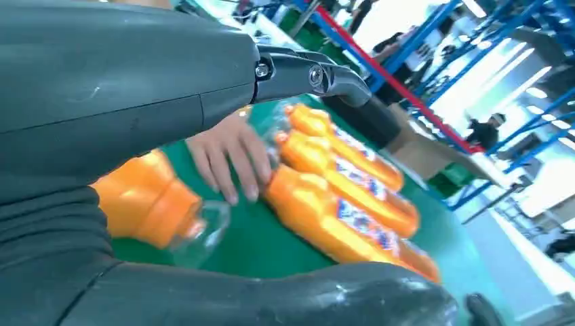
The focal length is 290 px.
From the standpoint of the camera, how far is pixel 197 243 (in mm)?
258
